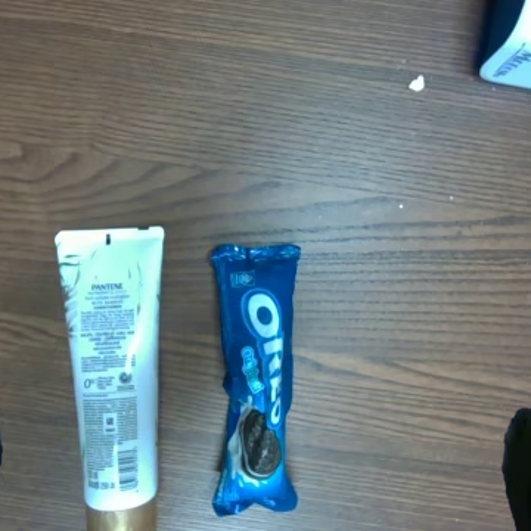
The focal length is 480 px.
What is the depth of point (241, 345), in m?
0.33
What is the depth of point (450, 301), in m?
0.36
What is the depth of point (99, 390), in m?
0.32
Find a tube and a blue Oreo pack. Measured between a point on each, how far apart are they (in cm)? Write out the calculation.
Tube: at (111, 257), depth: about 33.8 cm
Blue Oreo pack: at (254, 270), depth: about 32.8 cm
Offset in the image plane: about 10.1 cm
Depth offset = 33.8 - 32.8 = 1.0 cm
Distance = sqrt(offset in the image plane^2 + depth offset^2) = sqrt(10.1^2 + 1.0^2) = 10.1 cm
